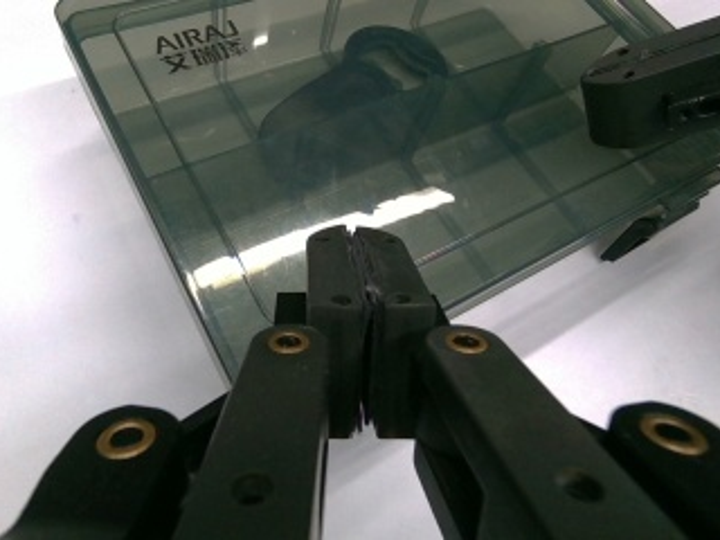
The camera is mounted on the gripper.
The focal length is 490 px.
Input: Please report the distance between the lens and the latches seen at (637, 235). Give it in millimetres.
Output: 175 mm.
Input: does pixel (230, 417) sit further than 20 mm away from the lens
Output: Yes.
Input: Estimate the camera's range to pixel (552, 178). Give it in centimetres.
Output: 21 cm.
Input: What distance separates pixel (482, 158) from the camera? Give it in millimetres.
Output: 202 mm.
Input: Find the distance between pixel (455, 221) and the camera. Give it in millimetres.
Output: 186 mm.
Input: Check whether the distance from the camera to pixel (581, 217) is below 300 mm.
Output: Yes.
